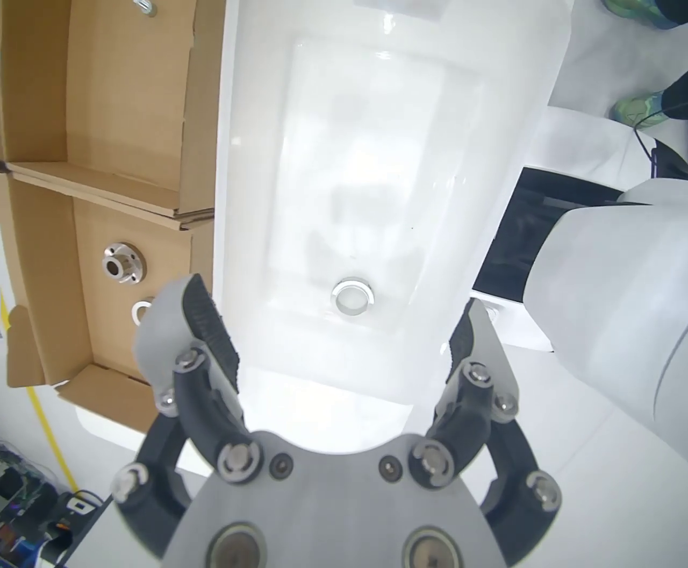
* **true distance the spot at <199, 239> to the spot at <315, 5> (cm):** 23.6
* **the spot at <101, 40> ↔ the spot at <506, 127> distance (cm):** 41.2
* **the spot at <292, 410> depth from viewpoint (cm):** 38.3
